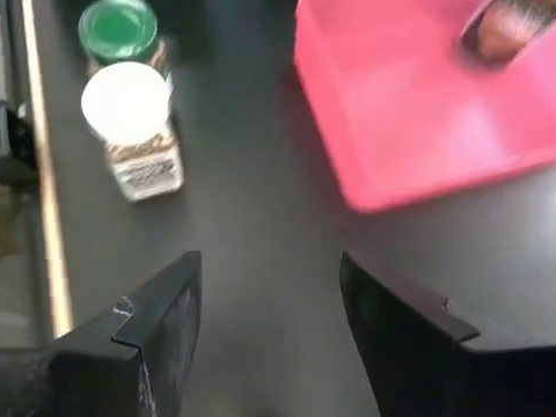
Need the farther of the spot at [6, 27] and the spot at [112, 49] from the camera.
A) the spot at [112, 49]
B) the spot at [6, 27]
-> B
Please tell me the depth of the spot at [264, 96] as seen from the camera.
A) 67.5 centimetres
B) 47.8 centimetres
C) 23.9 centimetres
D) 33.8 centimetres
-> D
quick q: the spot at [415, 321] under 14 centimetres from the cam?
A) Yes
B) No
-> A
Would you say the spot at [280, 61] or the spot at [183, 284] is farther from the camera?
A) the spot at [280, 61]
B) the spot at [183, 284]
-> A
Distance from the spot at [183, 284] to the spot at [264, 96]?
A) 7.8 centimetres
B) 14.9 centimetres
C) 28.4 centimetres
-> C
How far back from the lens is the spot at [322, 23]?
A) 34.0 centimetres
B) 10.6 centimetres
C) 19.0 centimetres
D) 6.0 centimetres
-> A
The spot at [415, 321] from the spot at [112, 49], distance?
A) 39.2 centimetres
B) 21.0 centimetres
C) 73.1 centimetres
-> B
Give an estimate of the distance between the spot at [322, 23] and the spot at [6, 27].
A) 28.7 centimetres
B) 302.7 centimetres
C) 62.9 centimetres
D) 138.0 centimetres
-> A
